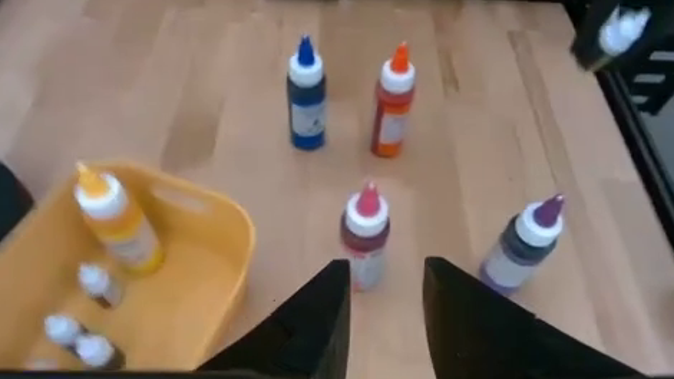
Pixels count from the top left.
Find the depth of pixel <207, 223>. Pixel <207, 223> sits about 34.8 cm away.
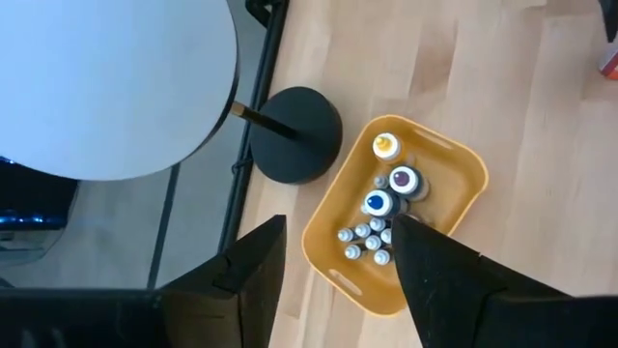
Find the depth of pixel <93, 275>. Pixel <93, 275> sits about 206.8 cm away.
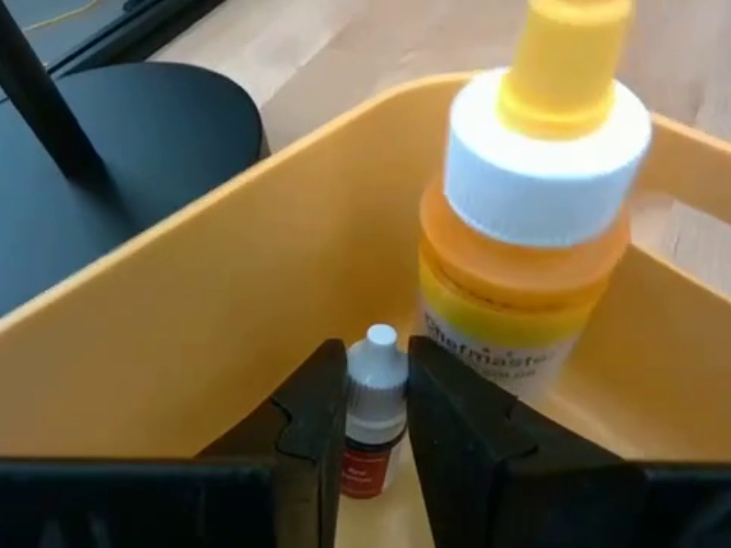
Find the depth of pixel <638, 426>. Pixel <638, 426> sits about 13.0 cm away.
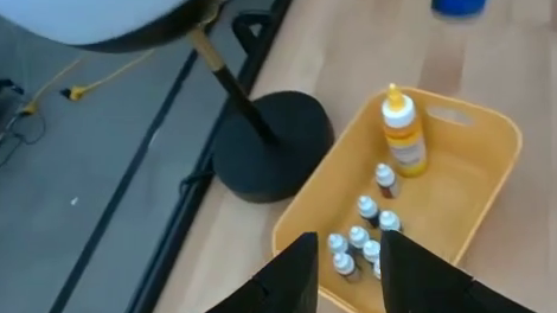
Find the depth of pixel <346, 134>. Pixel <346, 134> sits about 35.6 cm away.
